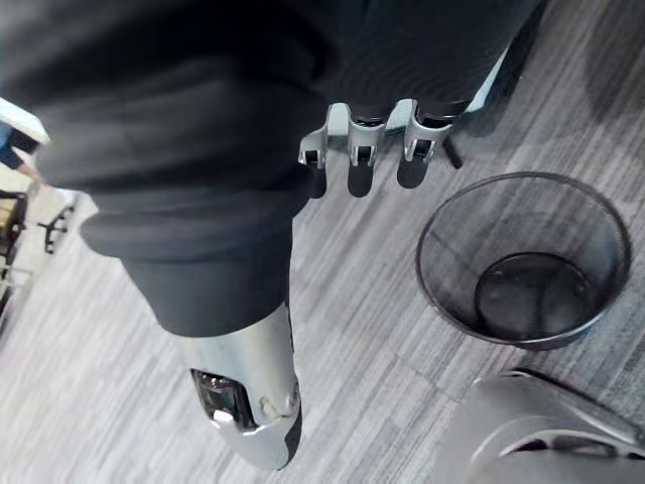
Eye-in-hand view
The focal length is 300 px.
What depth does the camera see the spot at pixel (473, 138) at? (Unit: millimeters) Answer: 670
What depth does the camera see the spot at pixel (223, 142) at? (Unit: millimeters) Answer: 40
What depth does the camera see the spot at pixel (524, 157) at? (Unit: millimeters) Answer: 595
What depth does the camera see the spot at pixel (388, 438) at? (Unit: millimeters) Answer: 569
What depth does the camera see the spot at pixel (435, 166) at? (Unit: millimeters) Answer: 705
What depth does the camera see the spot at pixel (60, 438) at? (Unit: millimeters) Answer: 1444
